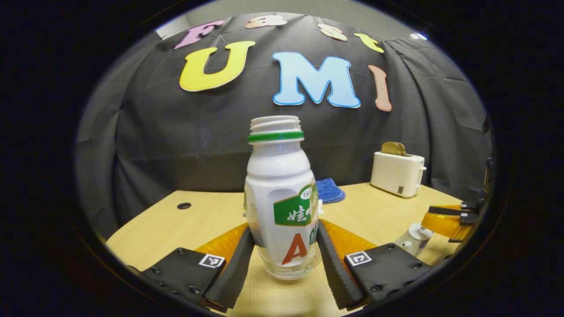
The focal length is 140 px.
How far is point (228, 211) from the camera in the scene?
389mm

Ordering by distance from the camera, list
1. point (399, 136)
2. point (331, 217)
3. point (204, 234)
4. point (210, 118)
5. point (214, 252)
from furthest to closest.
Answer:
point (399, 136) > point (210, 118) > point (331, 217) > point (204, 234) > point (214, 252)

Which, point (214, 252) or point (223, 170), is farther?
point (223, 170)

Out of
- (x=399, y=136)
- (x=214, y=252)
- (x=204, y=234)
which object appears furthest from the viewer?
(x=399, y=136)

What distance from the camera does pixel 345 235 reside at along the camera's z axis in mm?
94

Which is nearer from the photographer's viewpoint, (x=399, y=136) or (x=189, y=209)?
(x=189, y=209)

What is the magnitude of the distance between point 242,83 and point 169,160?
0.51 meters

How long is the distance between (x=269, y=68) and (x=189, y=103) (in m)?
0.39

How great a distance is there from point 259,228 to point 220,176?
0.49 meters

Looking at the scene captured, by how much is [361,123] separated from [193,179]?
0.79 m

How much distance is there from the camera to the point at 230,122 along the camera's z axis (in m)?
0.50

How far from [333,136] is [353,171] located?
19.9 cm

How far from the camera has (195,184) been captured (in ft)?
1.73

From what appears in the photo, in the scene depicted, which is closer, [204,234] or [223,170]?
[204,234]

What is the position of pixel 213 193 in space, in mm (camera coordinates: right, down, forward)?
(-288, 152, 529)

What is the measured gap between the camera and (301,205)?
87 millimetres

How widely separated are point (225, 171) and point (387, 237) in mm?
581

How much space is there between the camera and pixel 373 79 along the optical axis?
0.50 m

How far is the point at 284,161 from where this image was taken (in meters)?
0.09

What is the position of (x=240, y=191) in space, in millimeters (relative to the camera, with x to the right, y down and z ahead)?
(-172, 139, 544)

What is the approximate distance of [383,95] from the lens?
0.51 m

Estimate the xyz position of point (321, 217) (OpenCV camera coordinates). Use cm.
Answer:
(10.5, 17.2, 33.9)

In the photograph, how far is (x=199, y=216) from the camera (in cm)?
33.7
